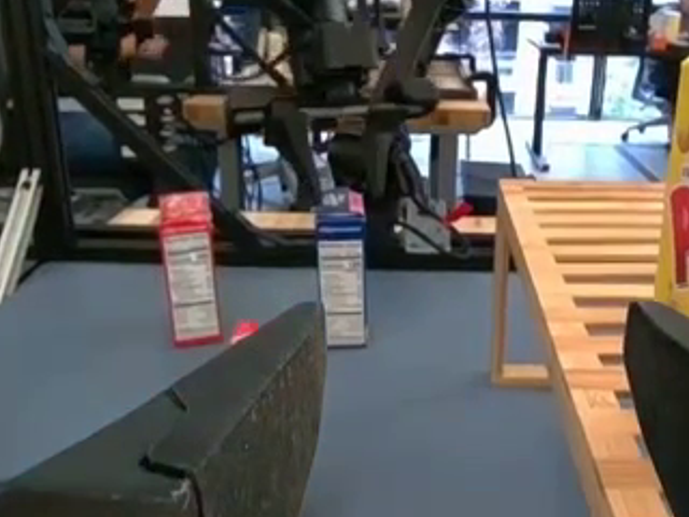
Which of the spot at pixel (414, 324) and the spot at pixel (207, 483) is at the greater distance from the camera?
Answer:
the spot at pixel (414, 324)
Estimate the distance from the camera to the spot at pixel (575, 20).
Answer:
roughly 3795 mm
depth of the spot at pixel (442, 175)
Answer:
roughly 1977 mm
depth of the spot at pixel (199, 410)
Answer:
roughly 72 mm
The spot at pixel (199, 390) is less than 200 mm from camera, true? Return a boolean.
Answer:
true
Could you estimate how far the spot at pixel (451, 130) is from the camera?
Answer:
roughly 1790 mm
